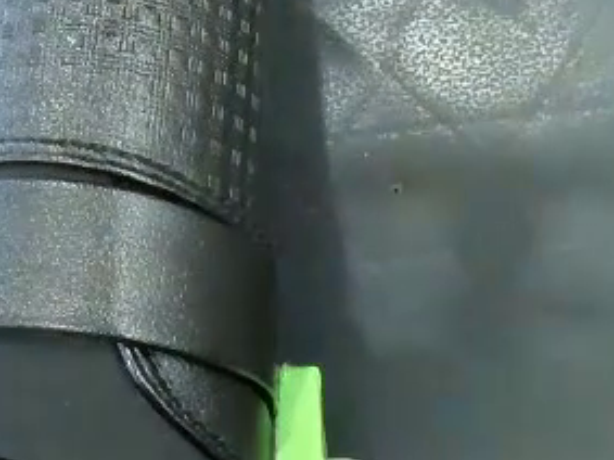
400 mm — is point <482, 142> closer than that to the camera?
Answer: yes
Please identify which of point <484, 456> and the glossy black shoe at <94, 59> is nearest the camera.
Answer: the glossy black shoe at <94, 59>
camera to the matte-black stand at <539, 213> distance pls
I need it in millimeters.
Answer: approx. 190 mm
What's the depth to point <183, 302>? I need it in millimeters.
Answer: approx. 108 mm
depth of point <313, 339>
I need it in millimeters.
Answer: approx. 208 mm
